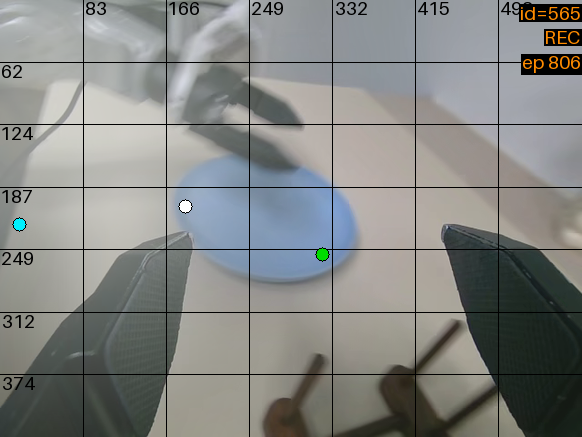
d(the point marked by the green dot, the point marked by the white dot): 14 centimetres.
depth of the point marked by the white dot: 36 centimetres.
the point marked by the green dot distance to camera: 36 centimetres.
